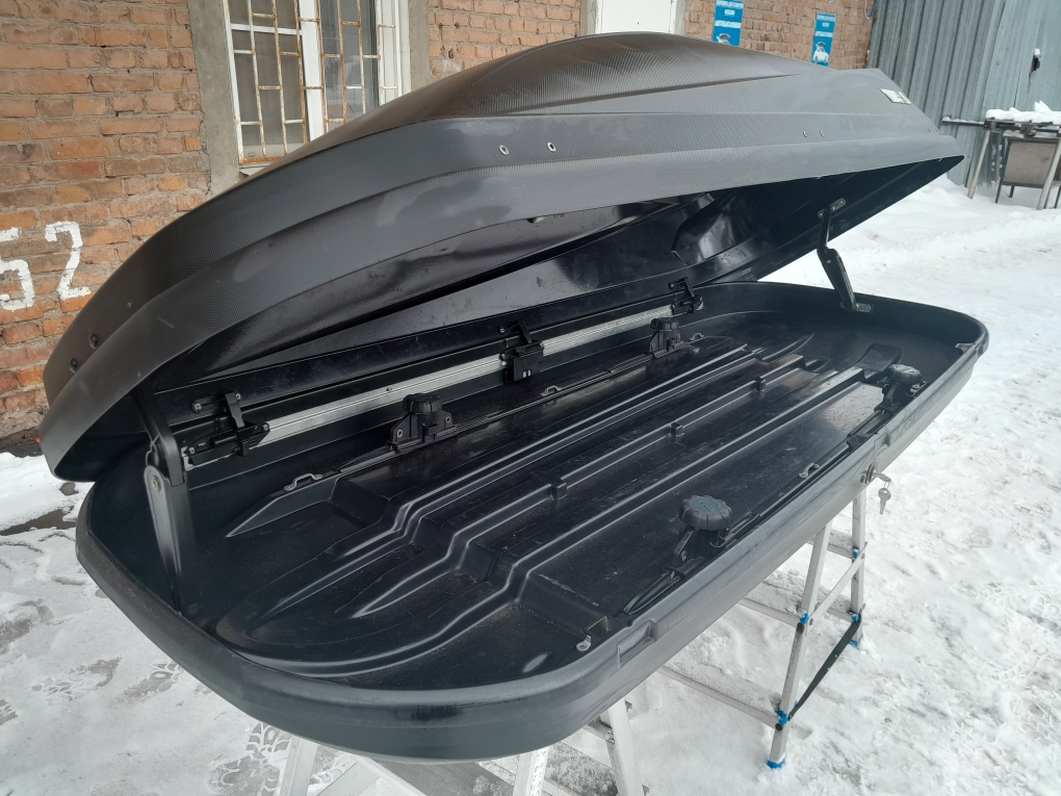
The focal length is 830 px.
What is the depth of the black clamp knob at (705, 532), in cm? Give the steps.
Edges: (694, 495), (694, 560)
True span ≈ 8.6 cm
Span in the image = 560 - 495 = 65 px
Depth = focal length * true span / span in the image = 830 * 8.6 / 65 = 109.8 cm
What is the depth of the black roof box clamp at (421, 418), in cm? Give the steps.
Edges: (393, 426), (452, 426)
True span ≈ 10.6 cm
Span in the image = 452 - 393 = 59 px
Depth = focal length * true span / span in the image = 830 * 10.6 / 59 = 149.1 cm
